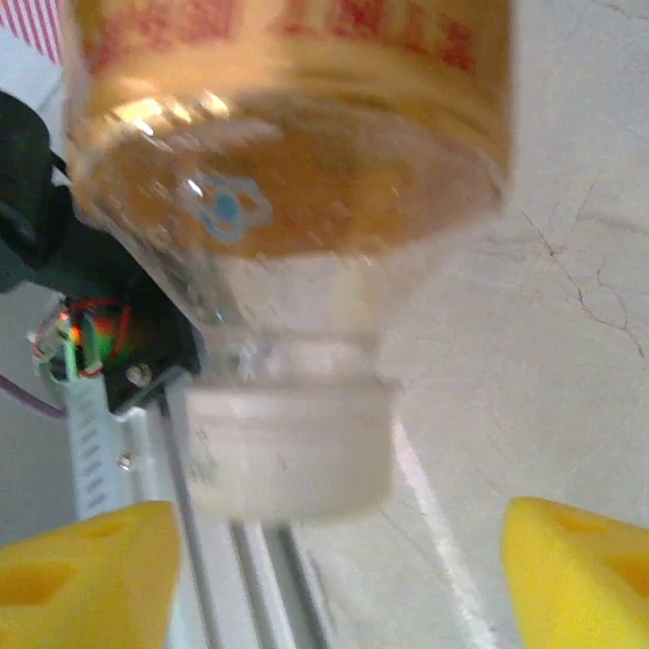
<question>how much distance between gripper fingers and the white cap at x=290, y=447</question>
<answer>About 0.03 m from the white cap at x=290, y=447.</answer>
